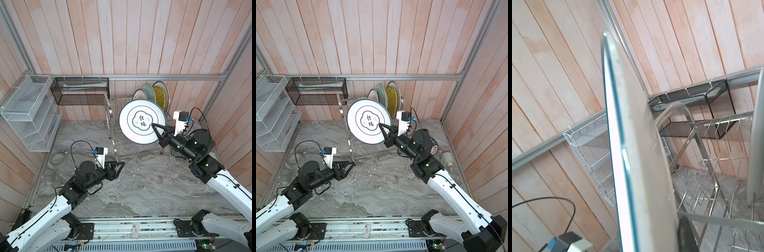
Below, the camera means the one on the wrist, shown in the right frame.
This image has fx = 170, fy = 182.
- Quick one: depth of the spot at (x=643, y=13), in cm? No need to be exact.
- 68 cm
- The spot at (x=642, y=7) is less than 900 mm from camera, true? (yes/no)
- Yes
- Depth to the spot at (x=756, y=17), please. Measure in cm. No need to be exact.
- 39 cm
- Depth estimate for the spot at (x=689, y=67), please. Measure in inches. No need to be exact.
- 25 in
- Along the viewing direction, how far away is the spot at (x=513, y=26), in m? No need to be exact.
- 0.67 m
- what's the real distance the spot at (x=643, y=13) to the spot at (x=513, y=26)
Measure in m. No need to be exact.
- 0.44 m
